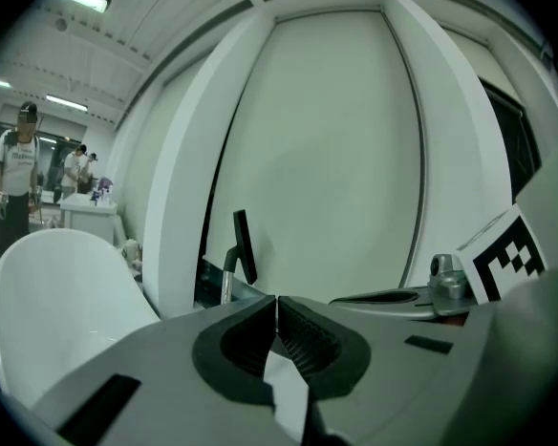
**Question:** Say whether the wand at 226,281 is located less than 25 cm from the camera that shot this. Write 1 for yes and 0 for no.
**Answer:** 0

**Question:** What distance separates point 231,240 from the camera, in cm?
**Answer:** Around 57.3 cm.

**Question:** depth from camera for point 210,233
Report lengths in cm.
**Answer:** 63.4 cm.

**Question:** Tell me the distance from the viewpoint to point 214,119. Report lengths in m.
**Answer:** I'd say 0.544 m.

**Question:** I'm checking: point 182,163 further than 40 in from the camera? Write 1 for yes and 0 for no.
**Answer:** 0

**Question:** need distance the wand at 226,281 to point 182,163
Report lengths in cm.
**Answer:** It's about 47.5 cm.

